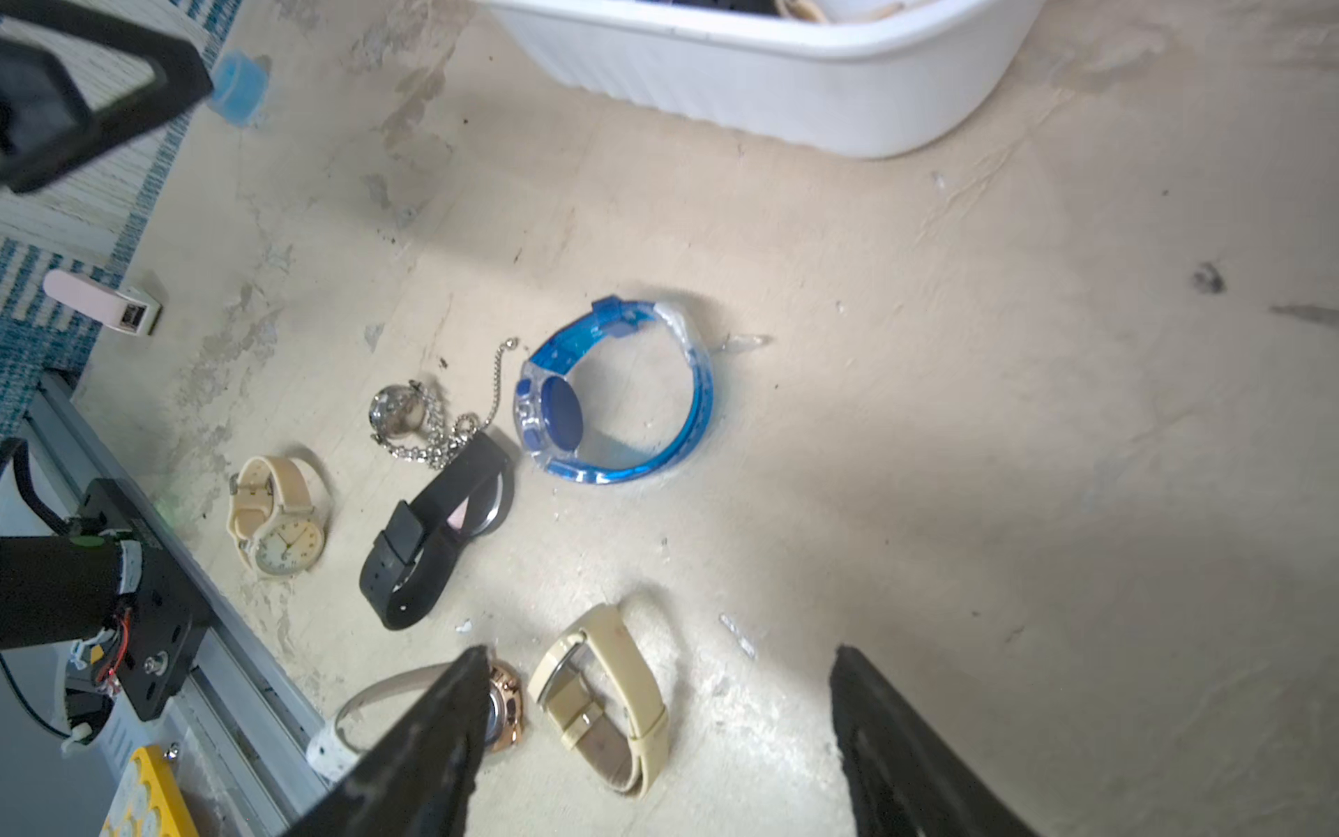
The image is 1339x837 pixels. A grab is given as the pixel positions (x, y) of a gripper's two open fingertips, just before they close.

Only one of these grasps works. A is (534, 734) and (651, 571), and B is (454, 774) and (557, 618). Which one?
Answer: A

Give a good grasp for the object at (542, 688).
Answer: [[575, 596], [679, 817]]

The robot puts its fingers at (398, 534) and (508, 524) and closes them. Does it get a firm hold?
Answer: Yes

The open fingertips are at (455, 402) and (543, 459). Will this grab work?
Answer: No

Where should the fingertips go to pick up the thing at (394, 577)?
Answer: [[409, 491], [498, 569]]

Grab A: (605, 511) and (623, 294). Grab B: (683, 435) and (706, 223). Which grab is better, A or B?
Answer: A

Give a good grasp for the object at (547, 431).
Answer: [[580, 501], [675, 290]]

